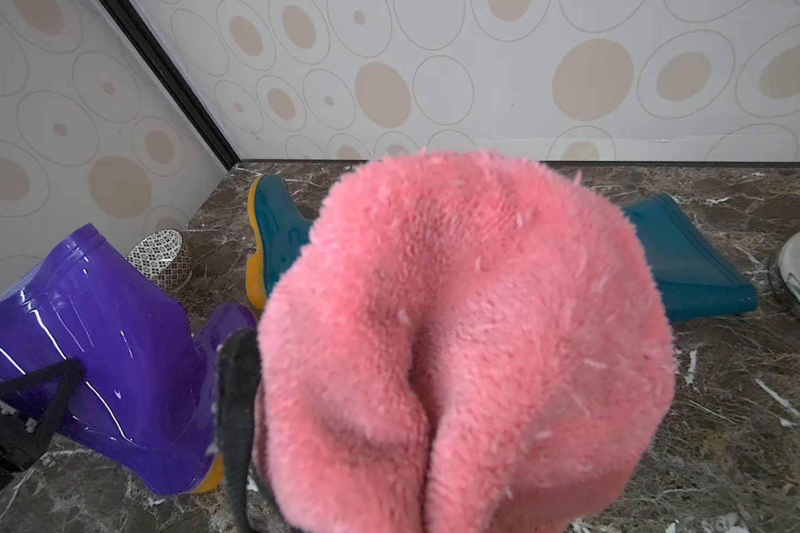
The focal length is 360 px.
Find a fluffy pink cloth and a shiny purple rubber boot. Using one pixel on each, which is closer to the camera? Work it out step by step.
Fluffy pink cloth: at (464, 333), depth ≈ 7.4 cm
Shiny purple rubber boot: at (84, 308), depth ≈ 31.9 cm
Compare the depths: 7.4 < 31.9
Closer to the camera: fluffy pink cloth
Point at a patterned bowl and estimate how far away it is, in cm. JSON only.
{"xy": [160, 257], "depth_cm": 61.6}
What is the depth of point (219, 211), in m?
0.74
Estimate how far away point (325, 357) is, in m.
0.07
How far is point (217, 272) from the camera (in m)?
0.64
